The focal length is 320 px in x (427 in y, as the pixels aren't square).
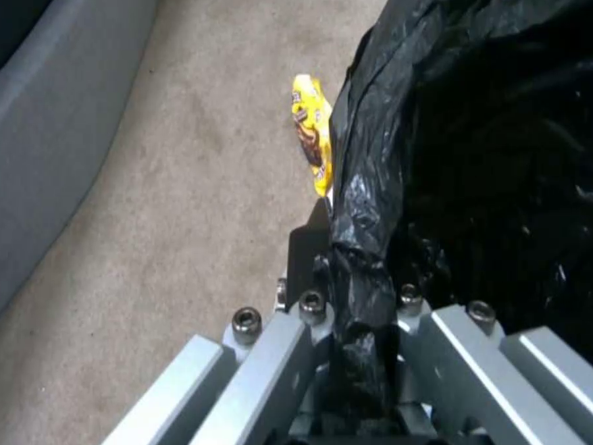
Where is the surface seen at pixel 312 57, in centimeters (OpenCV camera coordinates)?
(3.2, -25.7, 66.5)

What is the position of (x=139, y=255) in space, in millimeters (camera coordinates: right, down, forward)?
(-248, 39, 504)

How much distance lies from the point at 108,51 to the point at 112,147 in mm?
139

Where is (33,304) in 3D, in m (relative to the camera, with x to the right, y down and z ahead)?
(-0.405, 0.095, 0.486)

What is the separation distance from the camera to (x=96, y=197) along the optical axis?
22.53 inches

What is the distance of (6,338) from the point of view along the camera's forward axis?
1.524 ft

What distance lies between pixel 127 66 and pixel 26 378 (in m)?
0.480

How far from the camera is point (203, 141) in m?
0.597

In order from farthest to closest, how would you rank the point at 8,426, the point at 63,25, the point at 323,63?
the point at 323,63
the point at 63,25
the point at 8,426

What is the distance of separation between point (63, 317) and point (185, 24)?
56.8 cm

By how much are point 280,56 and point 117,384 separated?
21.26 inches

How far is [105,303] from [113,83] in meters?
0.347

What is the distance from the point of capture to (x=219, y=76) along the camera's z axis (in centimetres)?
67.8

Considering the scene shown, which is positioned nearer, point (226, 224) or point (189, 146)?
point (226, 224)

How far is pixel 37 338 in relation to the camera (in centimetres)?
46.0

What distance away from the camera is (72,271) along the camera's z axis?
50.5 centimetres

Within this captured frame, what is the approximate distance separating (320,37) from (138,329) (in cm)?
55.3

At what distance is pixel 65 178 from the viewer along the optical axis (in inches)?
20.94

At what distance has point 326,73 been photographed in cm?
63.6

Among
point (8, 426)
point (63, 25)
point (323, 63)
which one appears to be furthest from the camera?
point (323, 63)

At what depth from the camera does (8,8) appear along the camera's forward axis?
45.1 cm

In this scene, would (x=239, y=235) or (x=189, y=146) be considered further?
(x=189, y=146)
